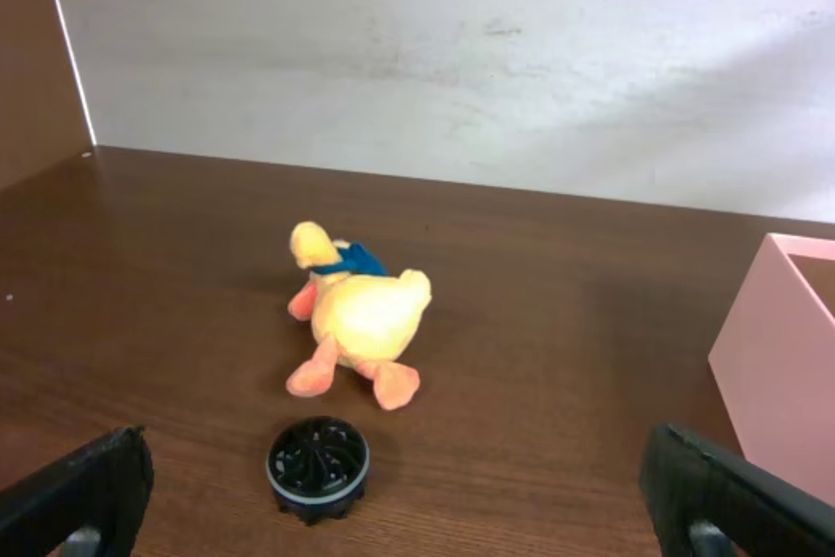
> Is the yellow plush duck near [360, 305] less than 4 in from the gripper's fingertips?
no
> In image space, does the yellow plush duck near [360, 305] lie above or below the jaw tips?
above
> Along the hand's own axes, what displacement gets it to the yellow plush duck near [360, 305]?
left: 1.0 in, down: 3.5 in and forward: 8.2 in
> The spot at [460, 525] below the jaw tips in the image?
yes
